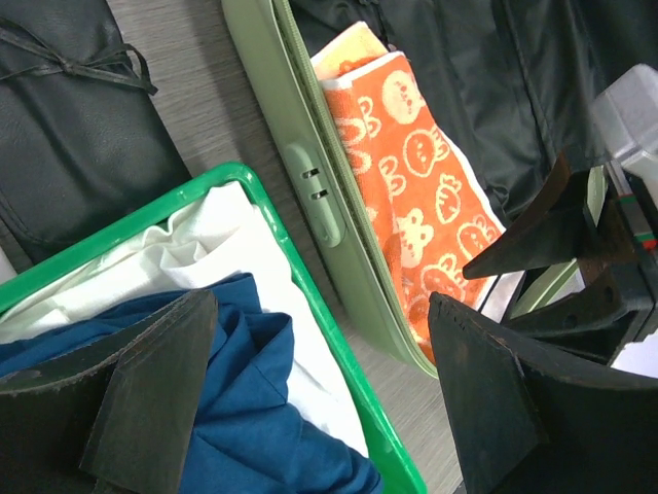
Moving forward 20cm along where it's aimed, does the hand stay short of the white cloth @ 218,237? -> no
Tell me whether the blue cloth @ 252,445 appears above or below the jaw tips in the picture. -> below
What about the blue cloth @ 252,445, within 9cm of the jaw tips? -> no
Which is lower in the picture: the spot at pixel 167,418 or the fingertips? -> the spot at pixel 167,418
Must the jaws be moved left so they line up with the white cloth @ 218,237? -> yes
